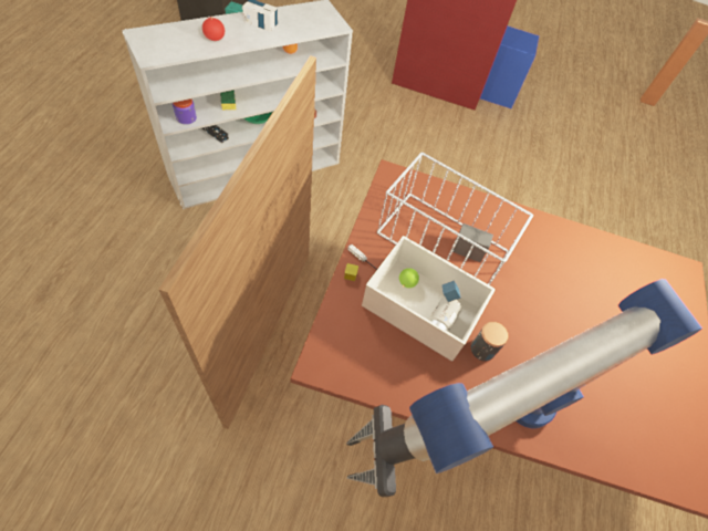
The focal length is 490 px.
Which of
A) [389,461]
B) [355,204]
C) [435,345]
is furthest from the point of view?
[355,204]

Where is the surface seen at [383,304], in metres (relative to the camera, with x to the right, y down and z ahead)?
(0.083, 0.108, 1.345)

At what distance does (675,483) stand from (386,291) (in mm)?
920

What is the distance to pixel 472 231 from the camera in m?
1.49

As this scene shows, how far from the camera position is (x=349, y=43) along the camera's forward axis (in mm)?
2140

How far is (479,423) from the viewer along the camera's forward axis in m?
0.80

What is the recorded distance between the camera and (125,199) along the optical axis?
249.0 centimetres

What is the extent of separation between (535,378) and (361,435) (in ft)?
1.19

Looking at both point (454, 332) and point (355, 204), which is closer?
point (454, 332)

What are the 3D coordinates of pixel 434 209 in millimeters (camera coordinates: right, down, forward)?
(272, -187, 1640)

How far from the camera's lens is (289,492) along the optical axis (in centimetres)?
185.1

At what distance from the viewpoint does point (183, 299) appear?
113.0cm

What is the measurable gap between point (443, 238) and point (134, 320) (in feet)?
4.52

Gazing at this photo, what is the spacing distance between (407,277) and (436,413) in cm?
65.2

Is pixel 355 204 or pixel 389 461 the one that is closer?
pixel 389 461

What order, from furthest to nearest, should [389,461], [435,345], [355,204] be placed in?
[355,204] > [435,345] > [389,461]

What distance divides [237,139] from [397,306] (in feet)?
4.58

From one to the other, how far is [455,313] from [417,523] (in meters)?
0.95

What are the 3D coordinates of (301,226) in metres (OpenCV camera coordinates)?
(-0.211, -0.161, 2.054)

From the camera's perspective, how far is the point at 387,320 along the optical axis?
1393mm

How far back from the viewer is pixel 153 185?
2554mm

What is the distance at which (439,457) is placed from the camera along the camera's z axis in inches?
30.71
